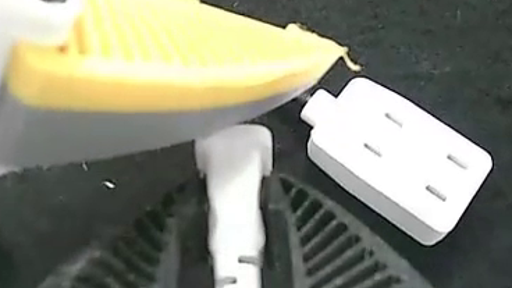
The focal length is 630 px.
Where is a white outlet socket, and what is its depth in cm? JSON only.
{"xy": [400, 157], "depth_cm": 18.2}
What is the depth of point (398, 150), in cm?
18.3
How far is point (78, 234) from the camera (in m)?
0.187
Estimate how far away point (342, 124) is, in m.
0.188
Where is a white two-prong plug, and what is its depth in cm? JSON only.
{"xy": [233, 226], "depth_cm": 11.5}
